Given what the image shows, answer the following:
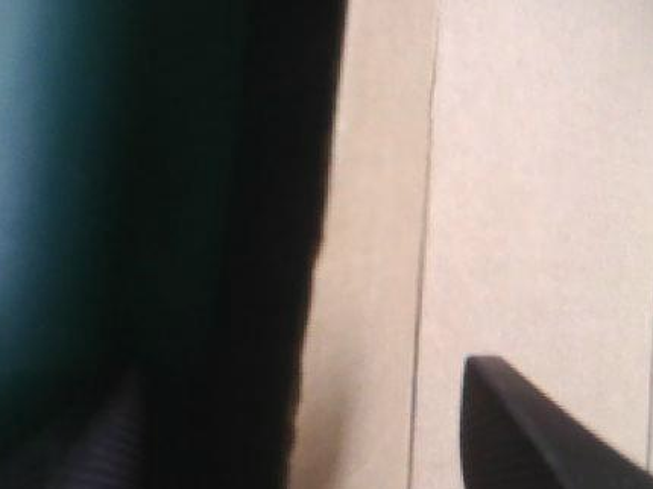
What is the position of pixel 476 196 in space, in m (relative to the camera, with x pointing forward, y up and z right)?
(0.225, 0.014, 0.044)

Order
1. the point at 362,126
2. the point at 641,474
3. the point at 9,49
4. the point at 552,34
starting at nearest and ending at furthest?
the point at 641,474, the point at 9,49, the point at 362,126, the point at 552,34

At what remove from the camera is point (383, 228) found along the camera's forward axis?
194mm

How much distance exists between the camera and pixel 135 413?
0.357 feet

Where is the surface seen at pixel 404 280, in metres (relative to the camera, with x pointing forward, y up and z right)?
(0.201, -0.009, 0.021)

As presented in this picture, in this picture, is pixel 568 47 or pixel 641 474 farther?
pixel 568 47

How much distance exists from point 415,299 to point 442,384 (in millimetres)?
28

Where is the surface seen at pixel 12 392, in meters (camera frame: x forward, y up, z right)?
(0.121, -0.024, -0.050)

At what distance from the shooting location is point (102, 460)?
9.5 cm

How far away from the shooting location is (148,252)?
13.6 centimetres

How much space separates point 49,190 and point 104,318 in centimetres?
2.4

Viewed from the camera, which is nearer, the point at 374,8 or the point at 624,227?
the point at 374,8

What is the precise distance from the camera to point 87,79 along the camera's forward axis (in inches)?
5.09

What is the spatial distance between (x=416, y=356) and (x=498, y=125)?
0.256ft

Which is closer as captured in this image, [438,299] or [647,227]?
[438,299]

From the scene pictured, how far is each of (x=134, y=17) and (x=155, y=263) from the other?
4.5 centimetres

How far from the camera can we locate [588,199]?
0.279 metres

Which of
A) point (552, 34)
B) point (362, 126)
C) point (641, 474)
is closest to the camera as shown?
point (641, 474)

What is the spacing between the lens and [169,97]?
0.139 metres

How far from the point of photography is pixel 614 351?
0.298 metres

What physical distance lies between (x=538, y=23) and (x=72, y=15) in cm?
17.0

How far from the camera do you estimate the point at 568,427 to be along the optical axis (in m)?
0.094

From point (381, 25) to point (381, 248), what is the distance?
0.188ft
